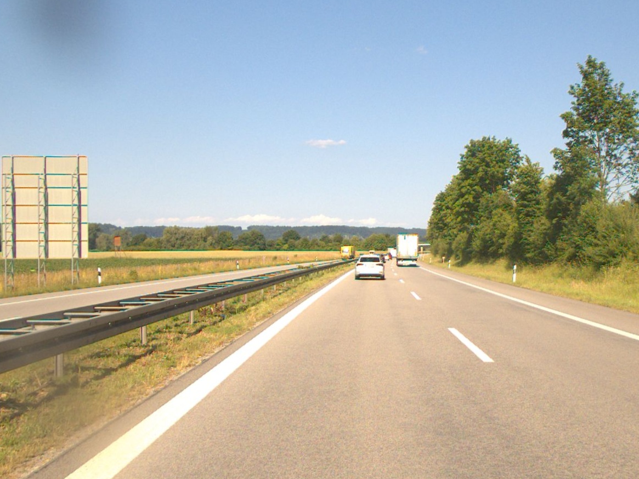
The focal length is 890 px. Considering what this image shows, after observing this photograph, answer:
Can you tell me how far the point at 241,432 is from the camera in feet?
25.0

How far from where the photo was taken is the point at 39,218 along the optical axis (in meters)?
53.4

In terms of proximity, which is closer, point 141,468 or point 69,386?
point 141,468

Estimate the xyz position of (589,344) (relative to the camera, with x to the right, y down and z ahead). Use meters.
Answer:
(4.78, 1.77, 15.39)

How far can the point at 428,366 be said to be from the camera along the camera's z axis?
1211cm

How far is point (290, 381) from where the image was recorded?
10.7 m

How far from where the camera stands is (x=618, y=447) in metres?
7.04

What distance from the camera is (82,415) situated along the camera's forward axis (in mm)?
8412

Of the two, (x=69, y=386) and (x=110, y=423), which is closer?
(x=110, y=423)

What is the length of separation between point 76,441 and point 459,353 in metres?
7.50

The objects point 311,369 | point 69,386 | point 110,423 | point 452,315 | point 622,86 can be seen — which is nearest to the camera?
point 110,423

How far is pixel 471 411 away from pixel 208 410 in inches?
102

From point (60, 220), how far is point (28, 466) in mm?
49155

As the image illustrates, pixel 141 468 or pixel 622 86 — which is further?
pixel 622 86

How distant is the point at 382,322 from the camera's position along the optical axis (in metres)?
19.8

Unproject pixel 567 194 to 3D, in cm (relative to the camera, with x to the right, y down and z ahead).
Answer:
(1588, -273, 5587)

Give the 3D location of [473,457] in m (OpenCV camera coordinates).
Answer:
(1.18, 1.60, 6.70)

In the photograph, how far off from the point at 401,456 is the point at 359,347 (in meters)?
8.01

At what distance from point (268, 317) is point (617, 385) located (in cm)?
1197

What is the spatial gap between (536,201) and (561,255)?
10470mm

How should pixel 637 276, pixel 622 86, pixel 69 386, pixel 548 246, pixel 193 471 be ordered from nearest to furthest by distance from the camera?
pixel 193 471 < pixel 69 386 < pixel 637 276 < pixel 622 86 < pixel 548 246

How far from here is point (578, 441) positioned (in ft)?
23.8

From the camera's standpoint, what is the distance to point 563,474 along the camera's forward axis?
6.20 meters
